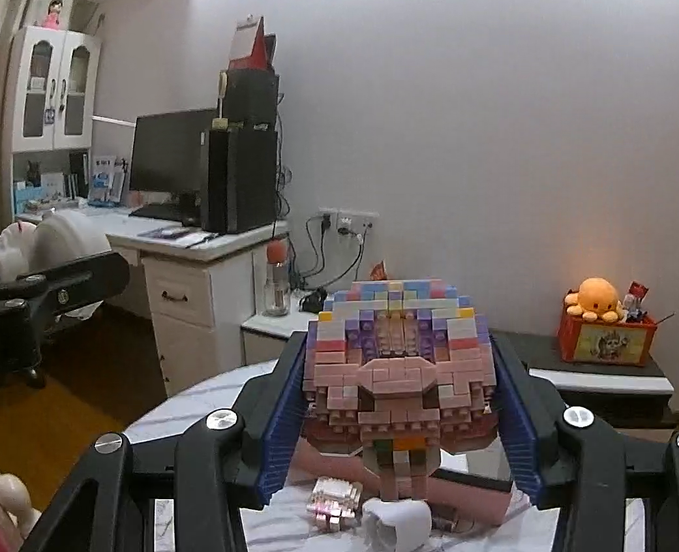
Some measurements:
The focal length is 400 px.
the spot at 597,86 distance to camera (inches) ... 42
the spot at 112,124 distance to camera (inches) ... 76
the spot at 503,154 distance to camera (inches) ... 50
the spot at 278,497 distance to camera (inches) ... 13
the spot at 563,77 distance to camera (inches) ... 44
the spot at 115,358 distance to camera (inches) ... 72
